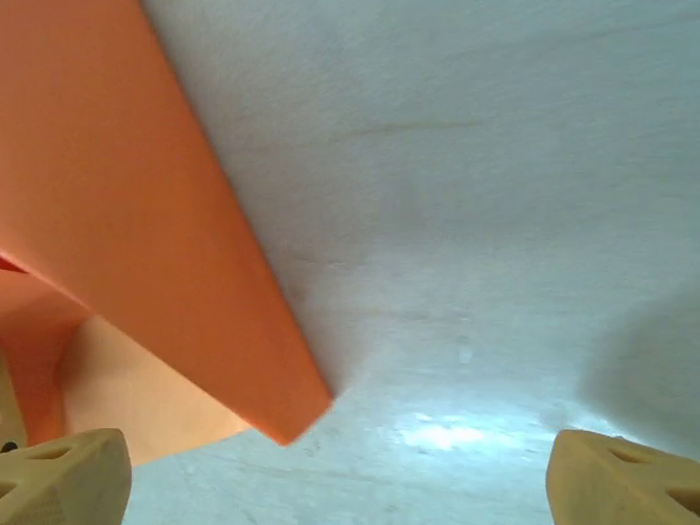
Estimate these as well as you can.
What's the z-distance of the surface at <91, 216> from the camera in mm? Format: JSON -> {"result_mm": 105}
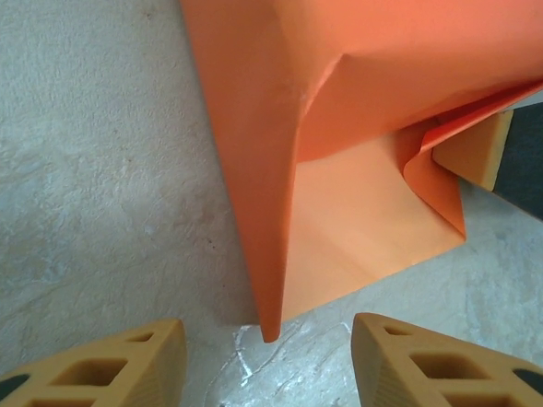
What's the z-distance of the surface at <430, 321> from the camera in mm? Format: JSON -> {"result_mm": 168}
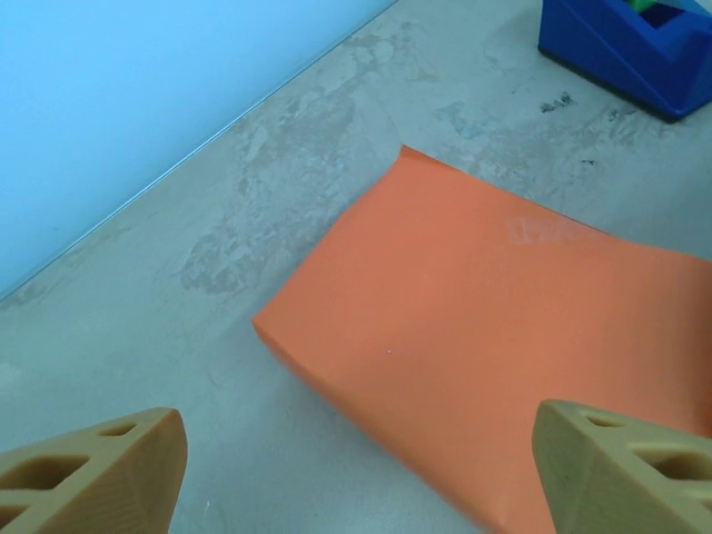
What's the z-distance of the surface at <402, 118> from the camera in mm? Format: JSON -> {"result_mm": 417}
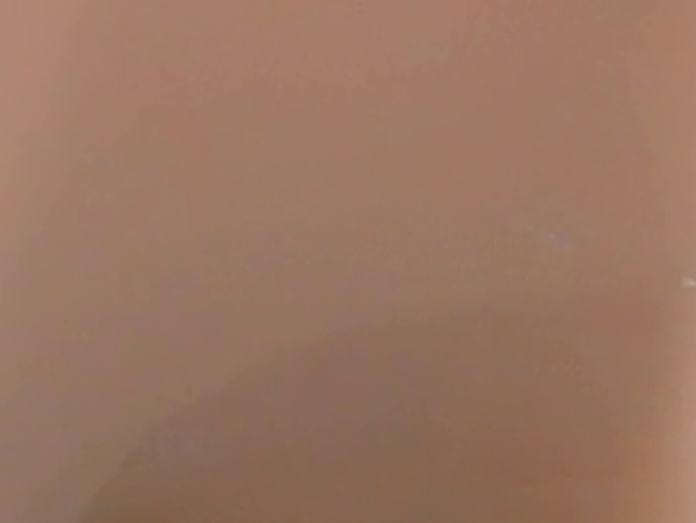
What's the z-distance of the surface at <353, 477> from the camera in mm? Format: JSON -> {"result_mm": 102}
